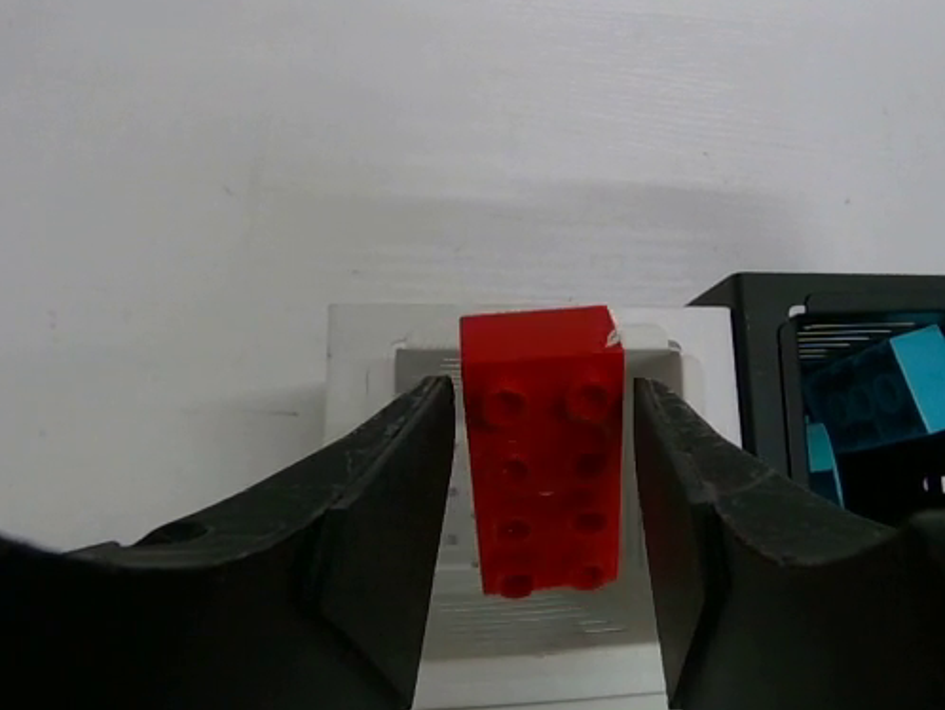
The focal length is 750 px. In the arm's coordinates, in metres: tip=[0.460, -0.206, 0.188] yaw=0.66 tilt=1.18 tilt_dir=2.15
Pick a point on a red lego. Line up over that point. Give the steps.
Red lego: pixel (543, 373)
Where the gripper would land: (538, 393)
Gap right in the picture ≈ 0.000 m
Gap up in the picture ≈ 0.002 m
Picture right, in the arm's axes = (cos(yaw), sin(yaw)) = (cos(0.66), sin(0.66)) = (0.790, 0.613)
Picture up, in the arm's axes = (-sin(yaw), cos(yaw)) = (-0.613, 0.790)
Move = gap right × picture right + gap up × picture up = 0.000 × (0.790, 0.613) + 0.002 × (-0.613, 0.790) = (-0.001, 0.002) m
Goal = tip + move = (0.460, -0.206) + (-0.001, 0.002) = (0.459, -0.204) m
Distance to move = √((-0.001)² + 0.002²) = 0.002 m
Already lined up (within 0.02 m)? 0.002 < 0.02, so yes
